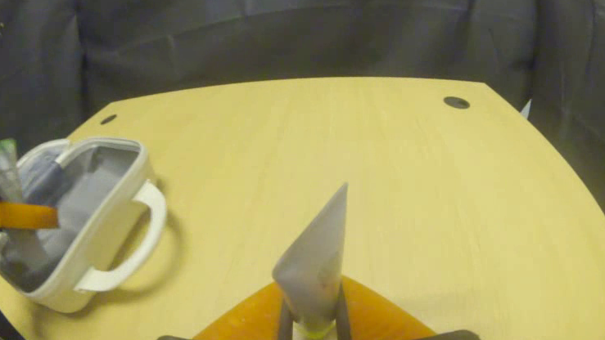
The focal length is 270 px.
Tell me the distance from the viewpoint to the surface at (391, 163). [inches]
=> 13.5 in.
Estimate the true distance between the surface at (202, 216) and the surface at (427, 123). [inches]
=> 15.0 in.
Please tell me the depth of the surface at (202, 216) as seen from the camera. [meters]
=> 0.295 m.
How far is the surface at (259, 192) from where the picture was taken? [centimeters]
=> 32.0 cm.
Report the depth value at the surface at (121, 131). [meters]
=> 0.515 m.
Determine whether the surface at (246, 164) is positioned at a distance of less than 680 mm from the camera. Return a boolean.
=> True
